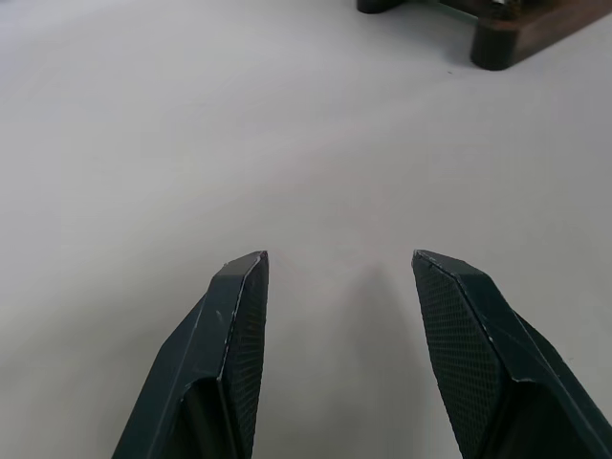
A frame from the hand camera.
Of pixel <354, 422> and pixel <352, 279>, the more distant from the viewpoint is pixel <352, 279>.
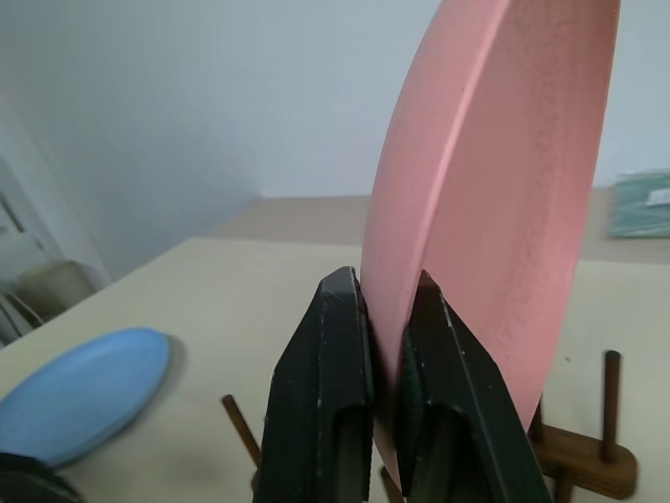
Of pixel <639, 220> and pixel <519, 304>, the more distant from the viewpoint is pixel <639, 220>.
